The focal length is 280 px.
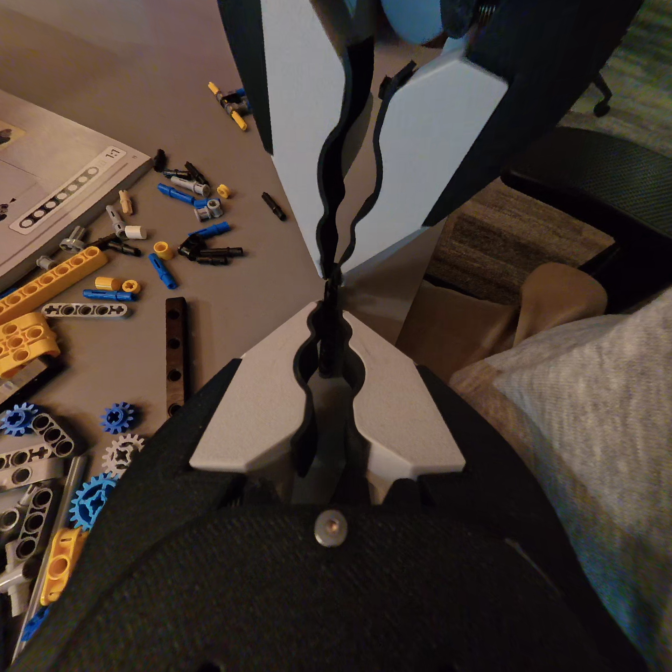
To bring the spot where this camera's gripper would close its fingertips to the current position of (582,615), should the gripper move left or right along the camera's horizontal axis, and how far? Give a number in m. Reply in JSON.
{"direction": "right", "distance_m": 0.038}

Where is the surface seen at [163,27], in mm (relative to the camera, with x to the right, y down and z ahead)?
(-152, -272, 249)

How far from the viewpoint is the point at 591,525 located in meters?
0.070

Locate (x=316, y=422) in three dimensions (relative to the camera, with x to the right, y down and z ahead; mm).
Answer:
(-9, 43, 138)

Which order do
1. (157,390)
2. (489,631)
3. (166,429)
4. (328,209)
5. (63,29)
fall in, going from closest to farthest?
(489,631)
(166,429)
(328,209)
(157,390)
(63,29)

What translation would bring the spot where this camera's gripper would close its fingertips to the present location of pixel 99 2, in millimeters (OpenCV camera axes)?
(-212, -285, 101)

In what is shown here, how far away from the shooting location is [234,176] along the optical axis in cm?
19.2

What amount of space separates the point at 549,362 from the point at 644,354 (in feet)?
0.067

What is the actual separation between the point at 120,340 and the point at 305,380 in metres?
0.115

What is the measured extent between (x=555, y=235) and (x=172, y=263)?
4.857 ft

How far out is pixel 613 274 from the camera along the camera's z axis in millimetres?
274

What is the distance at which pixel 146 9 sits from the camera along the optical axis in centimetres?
25.5

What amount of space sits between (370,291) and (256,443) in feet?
0.395

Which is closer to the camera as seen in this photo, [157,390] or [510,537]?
[510,537]

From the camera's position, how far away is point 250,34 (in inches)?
2.95

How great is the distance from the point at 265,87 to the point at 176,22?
11.57 inches

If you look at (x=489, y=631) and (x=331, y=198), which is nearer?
(x=489, y=631)

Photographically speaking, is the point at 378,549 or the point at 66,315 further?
the point at 66,315

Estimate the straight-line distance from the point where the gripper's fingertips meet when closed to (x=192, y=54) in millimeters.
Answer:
268

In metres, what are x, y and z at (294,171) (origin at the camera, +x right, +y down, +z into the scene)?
(-0.015, -0.059, 0.101)

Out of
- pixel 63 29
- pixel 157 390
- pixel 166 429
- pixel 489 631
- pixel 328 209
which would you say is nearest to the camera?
pixel 489 631

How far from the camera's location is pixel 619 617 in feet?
0.210

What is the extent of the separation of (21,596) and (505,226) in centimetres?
144.9

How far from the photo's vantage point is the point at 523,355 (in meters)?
0.146

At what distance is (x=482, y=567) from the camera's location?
4.5cm

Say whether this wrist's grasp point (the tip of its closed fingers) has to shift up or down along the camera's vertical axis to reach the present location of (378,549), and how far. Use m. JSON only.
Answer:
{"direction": "down", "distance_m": 0.050}

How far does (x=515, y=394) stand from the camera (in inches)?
3.91
